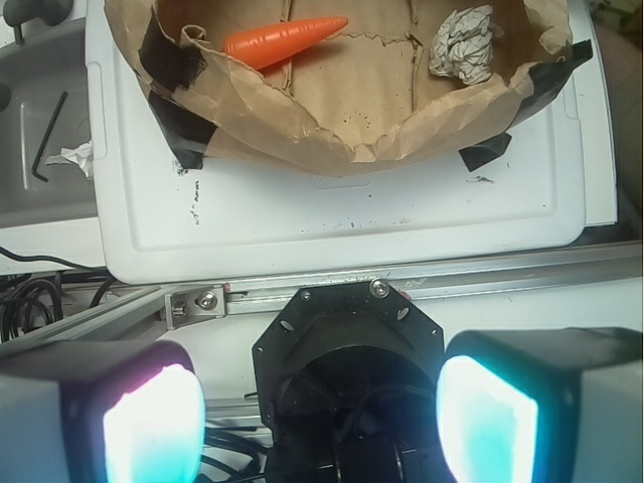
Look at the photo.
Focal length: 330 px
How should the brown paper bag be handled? gently, so the paper doesn't tear
Report the depth value at the surface at (478, 289). From the viewpoint of this photo, the surface at (478, 289) is 28.6 centimeters away.
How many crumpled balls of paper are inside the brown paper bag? There is one crumpled ball of paper in the bag.
Tell me the distance between the camera and the surface at (524, 285). From where the picture was taken, the surface at (524, 285) is about 28.6 centimeters away.
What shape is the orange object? a long, tapered cone
How far away from the viewer does the aluminium rail at (482, 272) sit? Along the camera's viewing axis, the aluminium rail at (482, 272) is 28.6 centimeters out.
